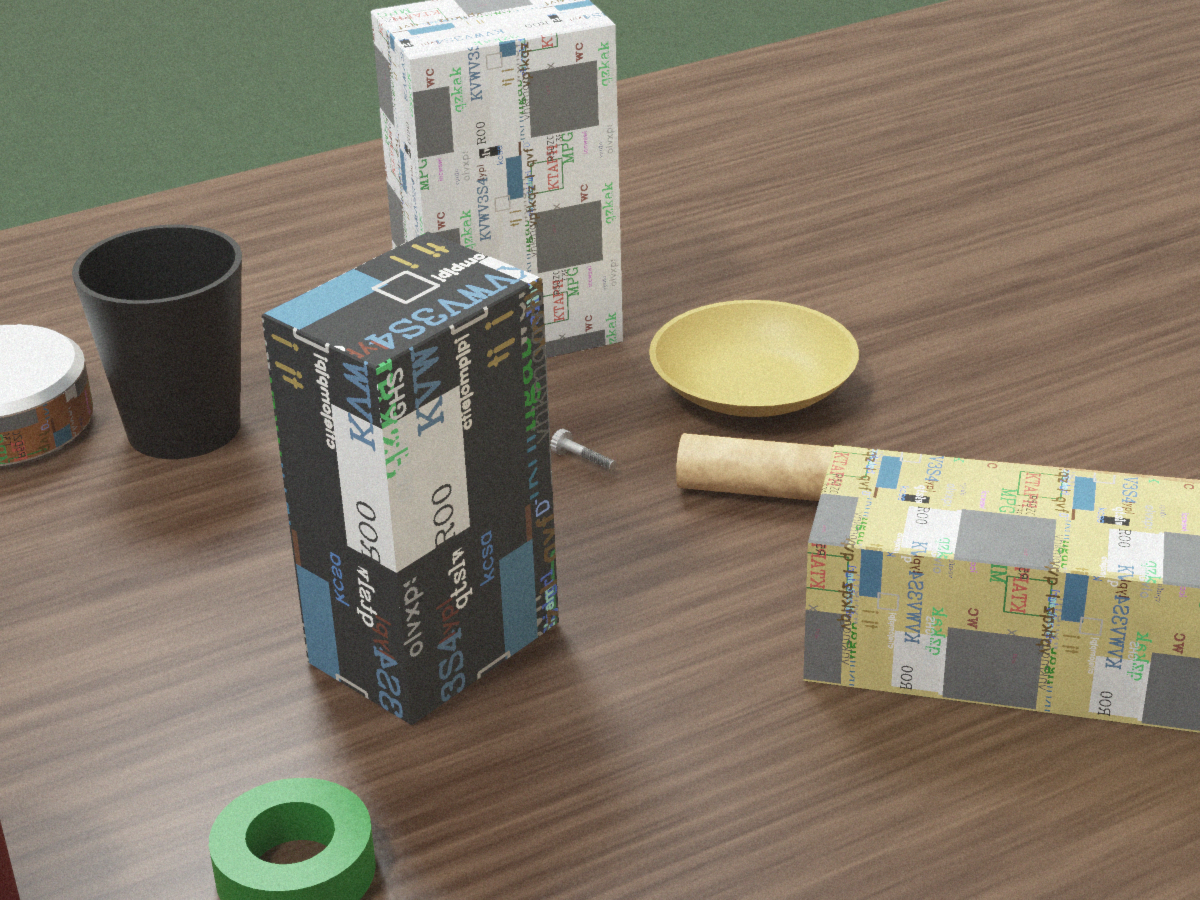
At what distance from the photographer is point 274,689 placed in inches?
33.11

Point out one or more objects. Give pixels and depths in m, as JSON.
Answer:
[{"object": "cup", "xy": [168, 339], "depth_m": 0.941}]

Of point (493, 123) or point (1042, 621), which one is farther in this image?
point (493, 123)

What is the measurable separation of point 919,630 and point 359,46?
3.134 meters

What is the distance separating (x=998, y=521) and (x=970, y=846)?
12.8 centimetres

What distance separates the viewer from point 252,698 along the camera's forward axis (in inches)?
32.94

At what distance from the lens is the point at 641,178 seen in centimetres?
122.7

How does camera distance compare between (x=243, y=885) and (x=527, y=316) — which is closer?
(x=243, y=885)

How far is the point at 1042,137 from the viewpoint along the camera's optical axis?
1260mm

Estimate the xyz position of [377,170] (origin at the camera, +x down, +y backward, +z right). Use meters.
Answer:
(-0.168, -1.246, -0.133)

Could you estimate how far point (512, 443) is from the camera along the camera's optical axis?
80.4cm

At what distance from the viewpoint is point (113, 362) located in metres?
0.957

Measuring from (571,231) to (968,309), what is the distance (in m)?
0.219

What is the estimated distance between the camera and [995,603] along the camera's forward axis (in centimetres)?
79.3

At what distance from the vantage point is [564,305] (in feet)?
3.419

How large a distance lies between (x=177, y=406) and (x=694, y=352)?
257 millimetres

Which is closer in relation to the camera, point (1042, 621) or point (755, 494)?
point (1042, 621)

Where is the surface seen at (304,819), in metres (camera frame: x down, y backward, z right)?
(0.136, -0.762, -0.108)
